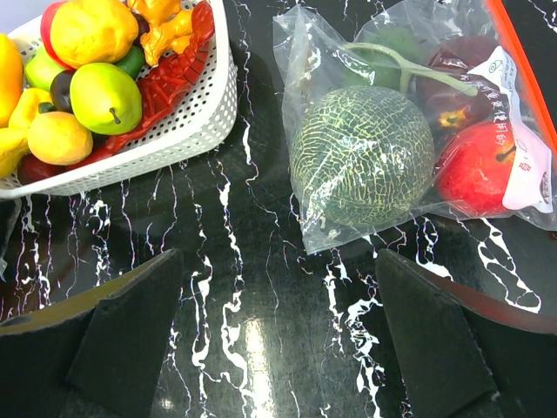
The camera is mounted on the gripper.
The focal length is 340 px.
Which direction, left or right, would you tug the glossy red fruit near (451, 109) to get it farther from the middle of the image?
Right.

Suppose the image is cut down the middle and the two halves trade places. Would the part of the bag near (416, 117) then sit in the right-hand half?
No.

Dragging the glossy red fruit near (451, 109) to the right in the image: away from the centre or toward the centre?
Away from the centre.

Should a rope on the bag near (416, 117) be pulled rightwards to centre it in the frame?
No.

